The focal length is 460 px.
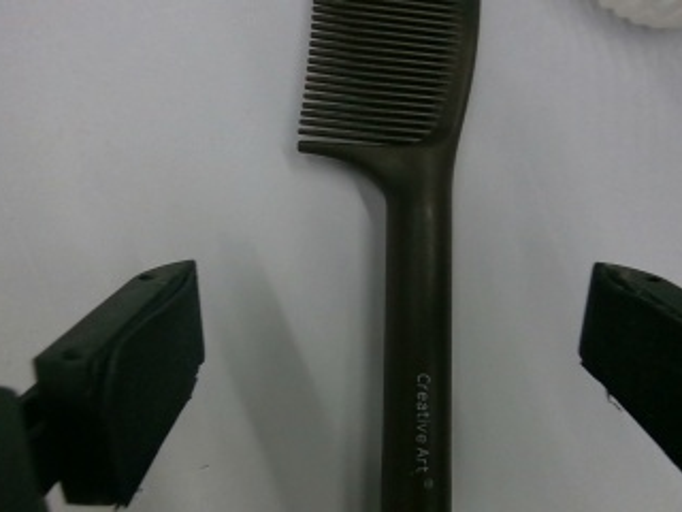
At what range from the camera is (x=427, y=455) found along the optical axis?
11.8 centimetres

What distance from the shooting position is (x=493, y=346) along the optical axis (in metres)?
0.143

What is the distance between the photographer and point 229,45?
13.3cm

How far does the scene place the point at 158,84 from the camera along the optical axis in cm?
12.8

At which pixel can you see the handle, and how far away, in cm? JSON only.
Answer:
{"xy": [418, 265], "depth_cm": 12.5}

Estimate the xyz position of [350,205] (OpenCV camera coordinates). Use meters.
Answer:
(0.003, -0.015, 0.137)

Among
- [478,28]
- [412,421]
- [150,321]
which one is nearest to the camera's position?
[150,321]

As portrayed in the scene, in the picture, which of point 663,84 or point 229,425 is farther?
point 663,84

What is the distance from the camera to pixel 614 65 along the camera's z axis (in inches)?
6.17

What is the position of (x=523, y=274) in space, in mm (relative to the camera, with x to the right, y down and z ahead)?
(58, 6, 146)

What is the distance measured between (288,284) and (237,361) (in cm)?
2.5

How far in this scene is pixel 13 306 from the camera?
119 mm

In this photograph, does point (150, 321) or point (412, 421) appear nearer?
point (150, 321)

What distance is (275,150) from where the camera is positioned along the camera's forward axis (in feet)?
0.438

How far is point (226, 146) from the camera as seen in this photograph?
0.430 ft

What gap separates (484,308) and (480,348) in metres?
0.013

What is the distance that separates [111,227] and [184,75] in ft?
0.152

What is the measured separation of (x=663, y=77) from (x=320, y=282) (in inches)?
5.60
